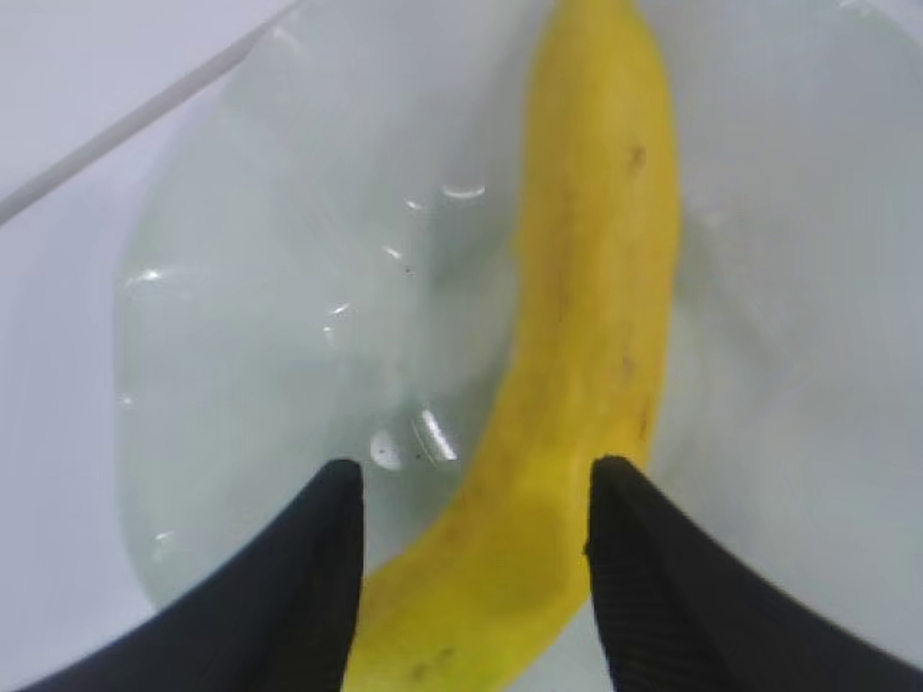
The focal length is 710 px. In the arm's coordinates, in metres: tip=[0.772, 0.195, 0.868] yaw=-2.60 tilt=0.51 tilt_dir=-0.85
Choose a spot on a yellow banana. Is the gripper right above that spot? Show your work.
Yellow banana: pixel (599, 289)
Going straight down, the gripper lands at: (487, 490)
Error right in the image: about 0.024 m
Error up in the image: about 0.044 m
Image right, in the arm's axes = (cos(yaw), sin(yaw)) = (cos(-2.60), sin(-2.60)) = (-0.857, -0.516)
Image up, in the arm's axes = (-sin(yaw), cos(yaw)) = (0.516, -0.857)
Move = error right * image right + error up * image up = 0.024 * (-0.857, -0.516) + 0.044 * (0.516, -0.857) = (0.002, -0.050) m
New position = tip + move = (0.772, 0.195) + (0.002, -0.050) = (0.774, 0.145) m
Length of the move = sqrt(0.002^2 + (-0.050)^2) = 0.050 m
Lined up (within 0.02 m)? 0.050 >= 0.02, so no
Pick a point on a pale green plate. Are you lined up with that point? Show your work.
Pale green plate: pixel (276, 289)
Going straight down, the gripper lands at: (487, 490)
Error right in the image: about -0.060 m
Error up in the image: about 0.049 m
Image right, in the arm's axes = (cos(yaw), sin(yaw)) = (cos(-2.60), sin(-2.60)) = (-0.857, -0.516)
Image up, in the arm's axes = (-sin(yaw), cos(yaw)) = (0.516, -0.857)
Move = error right * image right + error up * image up = -0.060 * (-0.857, -0.516) + 0.049 * (0.516, -0.857) = (0.077, -0.011) m
New position = tip + move = (0.772, 0.195) + (0.077, -0.011) = (0.849, 0.184) m
Length of the move = sqrt(0.077^2 + (-0.011)^2) = 0.078 m
Lined up (within 0.02 m)? 0.078 >= 0.02, so no
